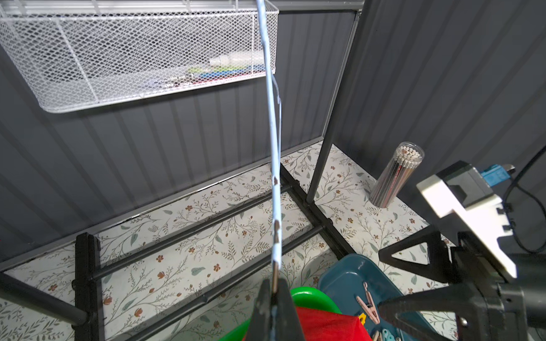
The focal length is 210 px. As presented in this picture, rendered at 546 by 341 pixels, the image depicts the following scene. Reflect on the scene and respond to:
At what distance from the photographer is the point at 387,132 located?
2.326 feet

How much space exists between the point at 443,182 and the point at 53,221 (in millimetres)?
769

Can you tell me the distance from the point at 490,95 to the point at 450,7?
0.21 m

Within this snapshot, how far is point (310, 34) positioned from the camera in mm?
597

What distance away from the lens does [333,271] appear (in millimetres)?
473

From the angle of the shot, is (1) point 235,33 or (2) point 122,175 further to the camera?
(2) point 122,175

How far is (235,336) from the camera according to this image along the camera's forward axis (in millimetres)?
344

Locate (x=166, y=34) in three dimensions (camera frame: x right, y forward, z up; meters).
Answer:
(-0.180, 0.354, 0.216)

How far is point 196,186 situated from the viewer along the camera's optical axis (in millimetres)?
677

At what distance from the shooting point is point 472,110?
50.8cm

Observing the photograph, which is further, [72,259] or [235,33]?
[72,259]

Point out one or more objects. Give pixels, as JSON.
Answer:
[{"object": "bare hanger", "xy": [276, 205]}]

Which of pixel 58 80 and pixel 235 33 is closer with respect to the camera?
pixel 58 80

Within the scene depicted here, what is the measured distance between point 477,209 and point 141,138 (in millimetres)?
606

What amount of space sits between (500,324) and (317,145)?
0.74m

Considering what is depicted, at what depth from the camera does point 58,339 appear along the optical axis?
1.295 feet

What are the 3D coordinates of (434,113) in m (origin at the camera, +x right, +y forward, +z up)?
(0.445, 0.577, 0.146)

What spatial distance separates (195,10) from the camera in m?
0.39
